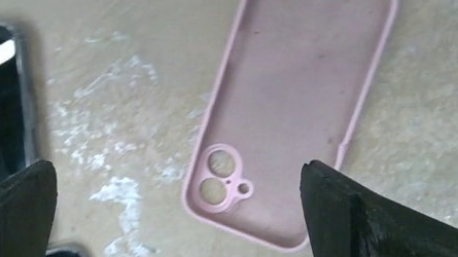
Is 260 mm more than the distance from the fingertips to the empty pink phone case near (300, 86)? Yes.
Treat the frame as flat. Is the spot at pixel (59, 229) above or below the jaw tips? Below.
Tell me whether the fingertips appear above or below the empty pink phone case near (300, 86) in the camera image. Below.
